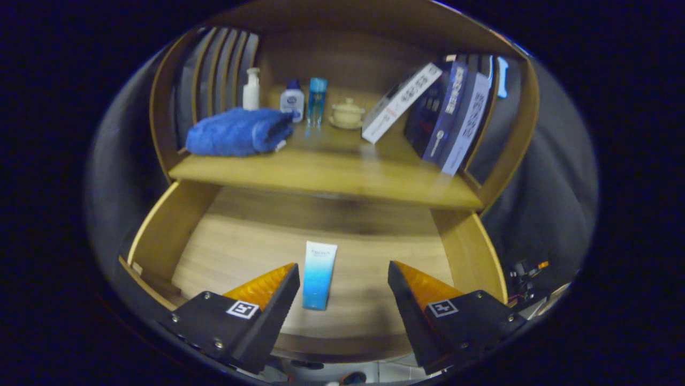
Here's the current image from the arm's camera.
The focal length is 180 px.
the countertop at [332, 171] depth from viewpoint: 0.24m
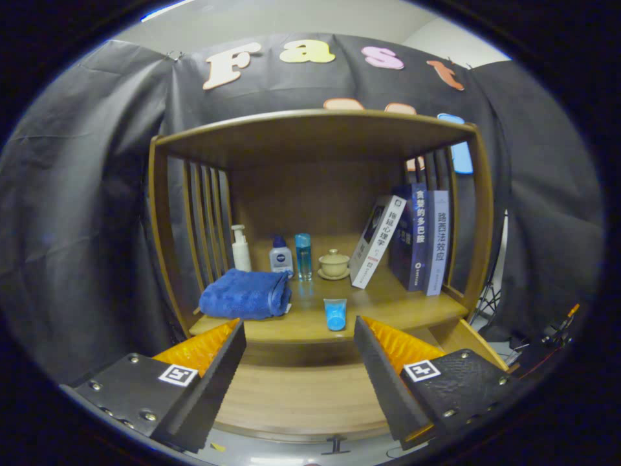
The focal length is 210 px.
the rolled blue towel at [245, 294] depth from viewpoint: 0.36m
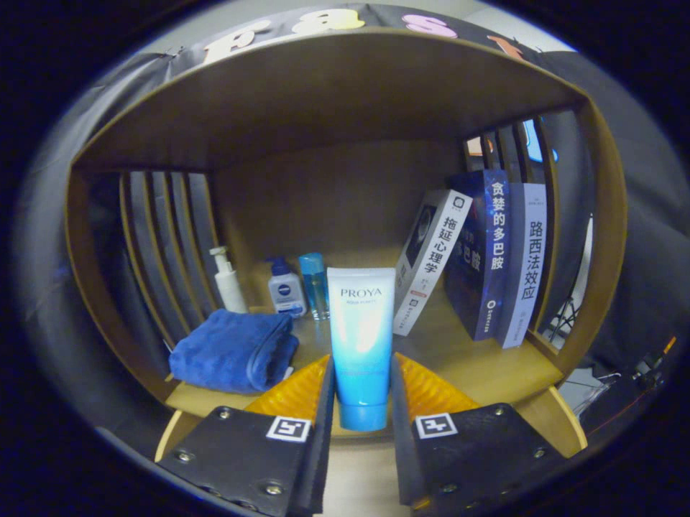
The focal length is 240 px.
the folded towel at [233, 350] depth from viewpoint: 0.25m
